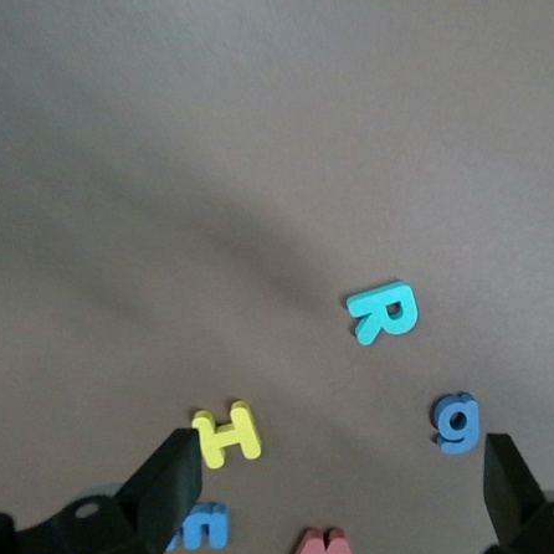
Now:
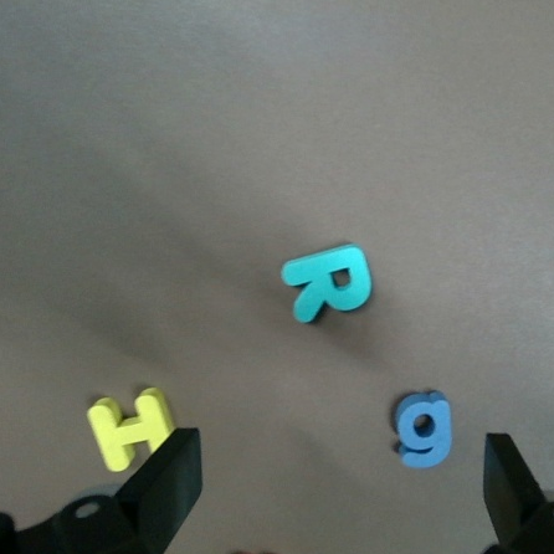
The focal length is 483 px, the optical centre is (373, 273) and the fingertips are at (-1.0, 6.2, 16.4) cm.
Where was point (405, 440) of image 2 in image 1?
[442, 432]
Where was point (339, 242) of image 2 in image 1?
[392, 280]
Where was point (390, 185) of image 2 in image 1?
[431, 234]
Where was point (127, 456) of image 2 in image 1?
[222, 456]
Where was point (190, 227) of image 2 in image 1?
[272, 271]
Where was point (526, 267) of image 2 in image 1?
[536, 294]
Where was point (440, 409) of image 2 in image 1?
[470, 407]
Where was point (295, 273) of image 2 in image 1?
[358, 308]
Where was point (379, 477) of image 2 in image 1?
[421, 462]
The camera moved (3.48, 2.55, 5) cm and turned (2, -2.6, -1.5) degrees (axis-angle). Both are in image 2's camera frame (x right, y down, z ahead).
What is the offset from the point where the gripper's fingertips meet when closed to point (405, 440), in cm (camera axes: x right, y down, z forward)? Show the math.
Match in image 1: (442, 432)
Lens distortion: small
Corrected for the turn = (442, 432) rotated by (-2, 2.6, 1.5) degrees = (461, 454)
Parallax in x = 461 - 405 = 56 px
Pixels from centre = 461 - 373 = 88 px
Depth = (focal length * move right - pixels from centre * move ahead) / parallax = (483 * 3.48 - 88 * 5) / 56 = (1680.84 - 440) / 56 = 1240.84 / 56 = 22.2 cm
Right of the camera = (x - centre x) * depth / focal length = (405 - 373) * 22.2 / 483 = 1.5 cm
Down from the camera = (y - centre y) * depth / focal length = (440 - 273) * 22.2 / 483 = 7.7 cm
From the fingertips = (right, down, depth) - fingertips = (1.5, 7.7, 22.2) - (-1.0, 6.2, 16.4) = (2.5, 1.5, 5.8) cm
Between the fingers? no
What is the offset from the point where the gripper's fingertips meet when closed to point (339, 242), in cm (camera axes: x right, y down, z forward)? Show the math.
Match in image 1: (392, 280)
Lens distortion: small
Corrected for the turn = (392, 280) rotated by (-2, 2.6, 1.5) degrees = (414, 298)
Parallax in x = 414 - 339 = 75 px
Pixels from centre = 414 - 373 = 41 px
Depth = (focal length * move right - pixels from centre * move ahead) / parallax = (483 * 3.48 - 41 * 5) / 75 = (1680.84 - 205) / 75 = 1475.84 / 75 = 19.7 cm
Right of the camera = (x - centre x) * depth / focal length = (339 - 373) * 19.7 / 483 = -1.4 cm
Down from the camera = (y - centre y) * depth / focal length = (242 - 273) * 19.7 / 483 = -1.3 cm
From the fingertips = (right, down, depth) - fingertips = (-1.4, -1.3, 19.7) - (-1.0, 6.2, 16.4) = (-0.4, -7.5, 3.3) cm
Between the fingers? no
